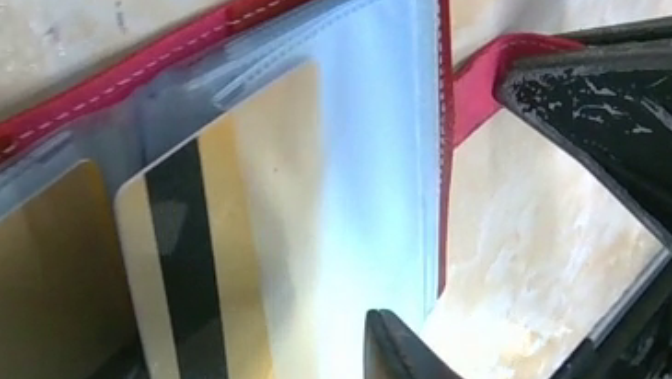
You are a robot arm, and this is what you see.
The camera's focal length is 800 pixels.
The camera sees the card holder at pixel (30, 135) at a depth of 11.0 cm.
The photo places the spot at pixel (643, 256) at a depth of 37.7 cm.
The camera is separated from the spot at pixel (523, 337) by 30.1 cm.
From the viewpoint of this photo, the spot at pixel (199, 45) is 13.2 cm away.
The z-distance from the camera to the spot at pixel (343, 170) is 16.0 cm.
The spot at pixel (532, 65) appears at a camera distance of 20.3 cm.
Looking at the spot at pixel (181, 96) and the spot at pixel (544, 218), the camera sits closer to the spot at pixel (181, 96).
